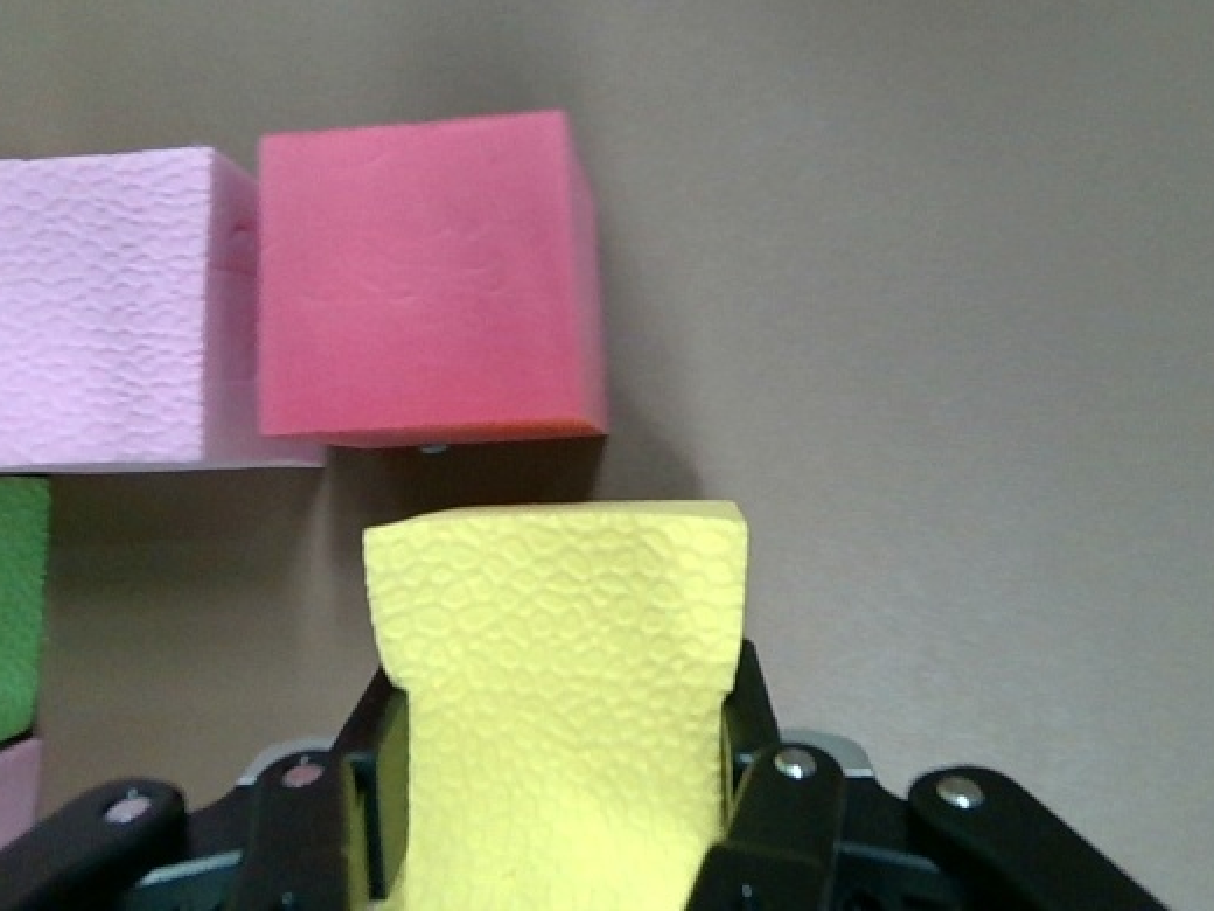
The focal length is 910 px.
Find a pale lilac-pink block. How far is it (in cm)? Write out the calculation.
Location: (75, 328)
Edge pixels: (95, 157), (104, 468)
Apparent size = sqrt((104 - 95)^2 + (468 - 157)^2) = 311 px
Physical size: about 5.7 cm
Distance from the camera = focal length * physical size / apparent size = 910 * 5.7 / 311 = 16.7 cm
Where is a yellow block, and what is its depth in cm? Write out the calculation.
Location: (559, 641)
Edge pixels: (409, 706), (720, 706)
Apparent size = 720 - 409 = 311 px
Physical size: about 4.6 cm
Distance from the camera = focal length * physical size / apparent size = 910 * 4.6 / 311 = 13.5 cm
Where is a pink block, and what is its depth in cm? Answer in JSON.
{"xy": [428, 251], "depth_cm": 16.5}
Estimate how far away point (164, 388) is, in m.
0.159
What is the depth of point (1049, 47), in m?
0.229
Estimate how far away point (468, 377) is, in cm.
16.1
